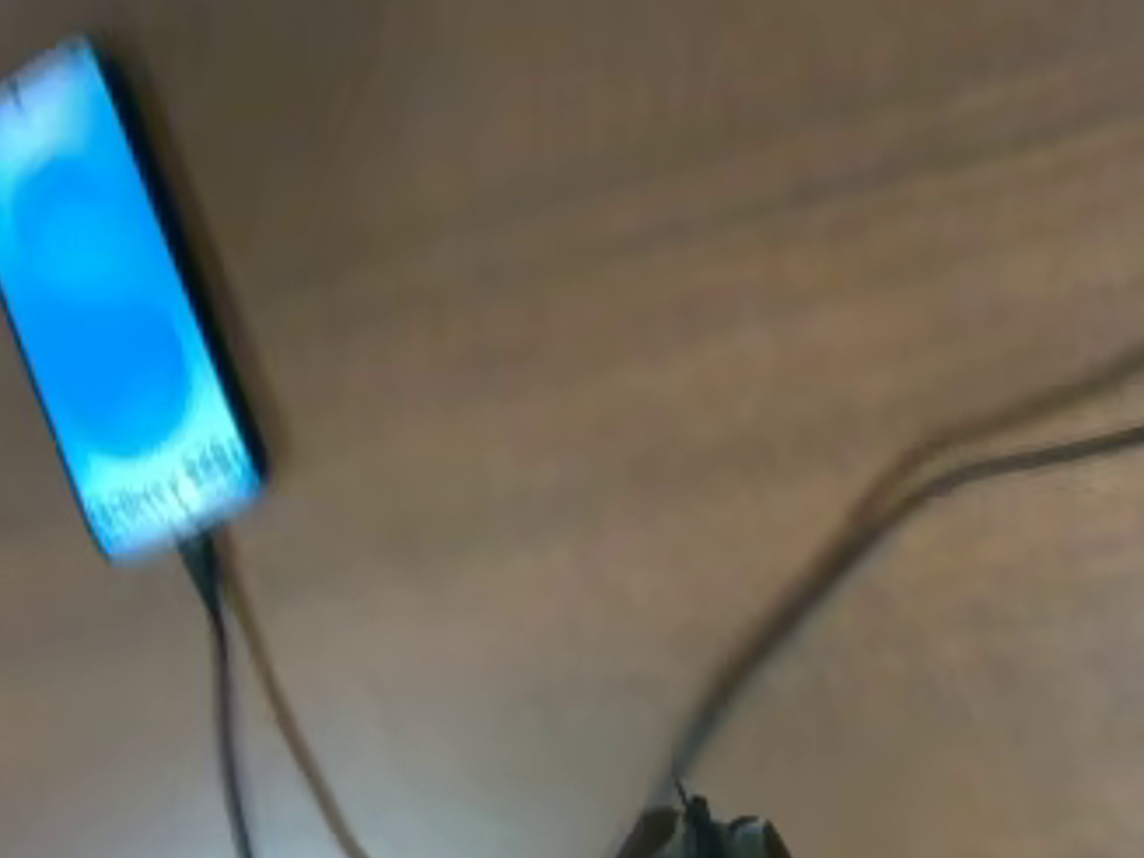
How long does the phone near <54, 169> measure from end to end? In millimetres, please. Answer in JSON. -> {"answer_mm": 173}
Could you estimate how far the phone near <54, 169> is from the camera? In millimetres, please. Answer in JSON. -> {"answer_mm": 381}
